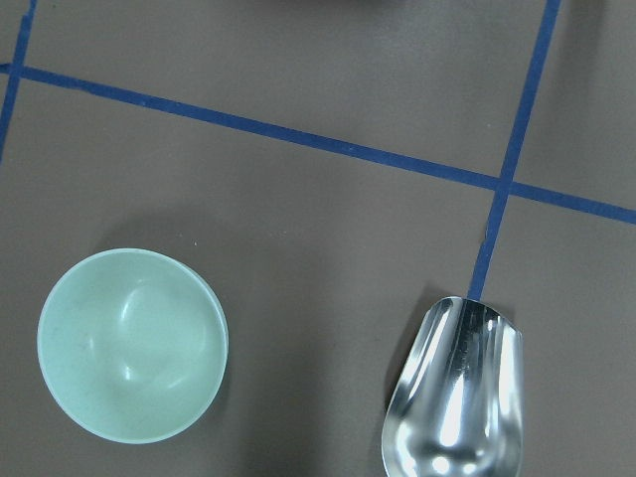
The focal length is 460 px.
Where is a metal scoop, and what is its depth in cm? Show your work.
Pixel: (453, 422)
Edges: (397, 387), (522, 387)
Size in the image = 522 − 397 = 125 px
True size ≈ 9.3 cm
Depth = focal length × true size ÷ size in the image = 460 × 9.3 ÷ 125 = 34.2 cm
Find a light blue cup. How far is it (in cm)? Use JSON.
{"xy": [133, 327], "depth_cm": 36.3}
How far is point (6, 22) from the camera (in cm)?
37.6
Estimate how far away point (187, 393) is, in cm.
34.7
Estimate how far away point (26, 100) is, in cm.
37.6
